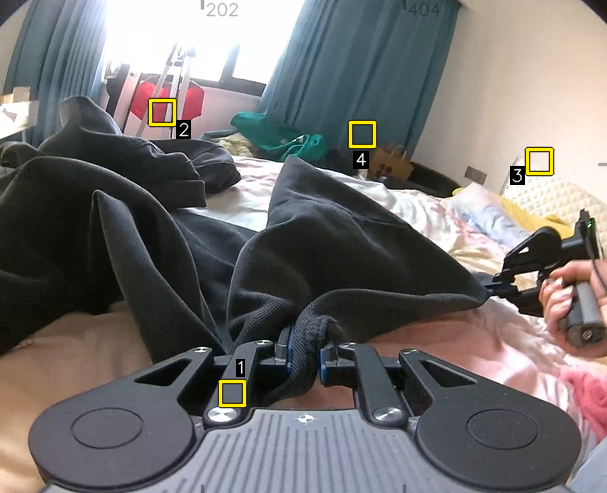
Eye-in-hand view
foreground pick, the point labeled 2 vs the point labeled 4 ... the point labeled 2
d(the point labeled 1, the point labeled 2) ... 1.44 metres
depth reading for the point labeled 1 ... 0.07 metres
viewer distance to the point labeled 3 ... 1.14 metres
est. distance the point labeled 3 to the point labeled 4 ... 1.25 metres
